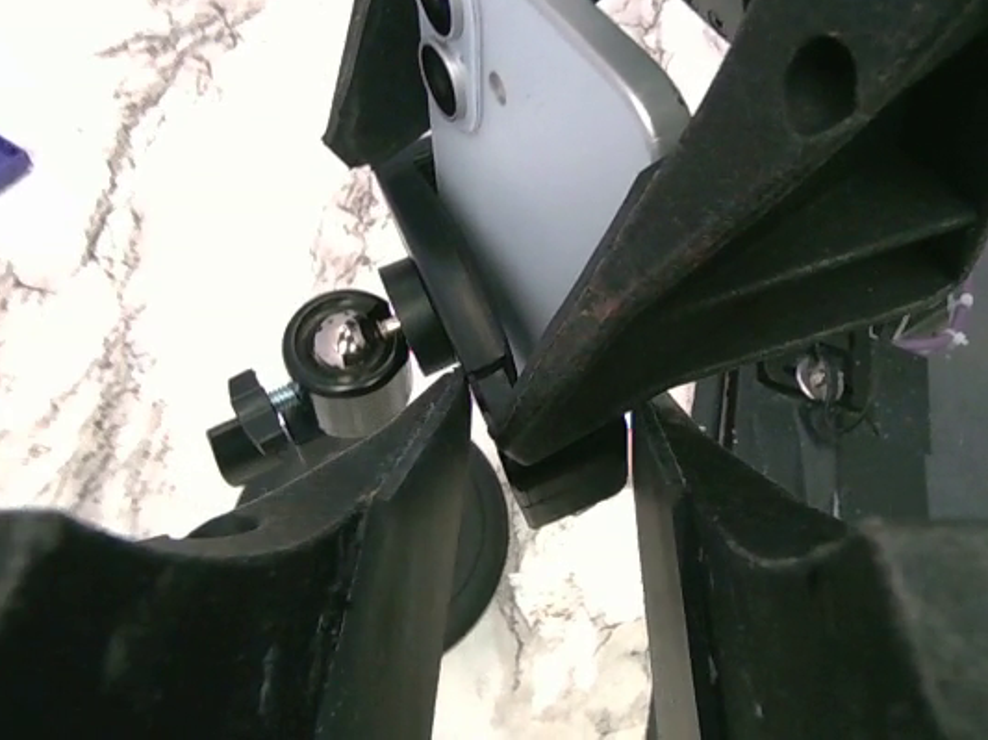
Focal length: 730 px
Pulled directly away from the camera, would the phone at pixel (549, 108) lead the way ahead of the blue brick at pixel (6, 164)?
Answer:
no
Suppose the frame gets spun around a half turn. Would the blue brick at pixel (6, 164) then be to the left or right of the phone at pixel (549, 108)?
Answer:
right
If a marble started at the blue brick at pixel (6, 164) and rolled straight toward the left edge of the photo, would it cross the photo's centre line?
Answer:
no
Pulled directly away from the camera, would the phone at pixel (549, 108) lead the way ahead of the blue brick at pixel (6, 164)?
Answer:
no
